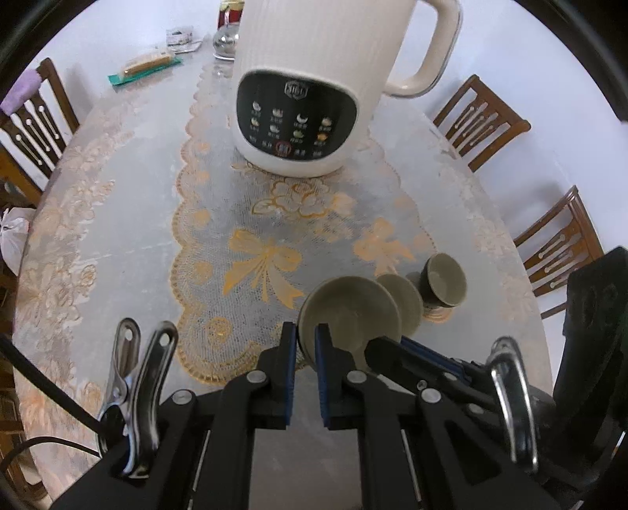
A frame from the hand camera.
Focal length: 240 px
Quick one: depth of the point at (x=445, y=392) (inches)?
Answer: 3.0 inches
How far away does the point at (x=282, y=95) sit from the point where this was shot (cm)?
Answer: 16.1 centimetres
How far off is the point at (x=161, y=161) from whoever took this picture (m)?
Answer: 0.244 metres
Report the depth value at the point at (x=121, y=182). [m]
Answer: 0.220 metres
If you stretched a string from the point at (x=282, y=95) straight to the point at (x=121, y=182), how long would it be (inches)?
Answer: 8.6 inches
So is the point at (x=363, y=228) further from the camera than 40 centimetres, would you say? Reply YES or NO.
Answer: NO
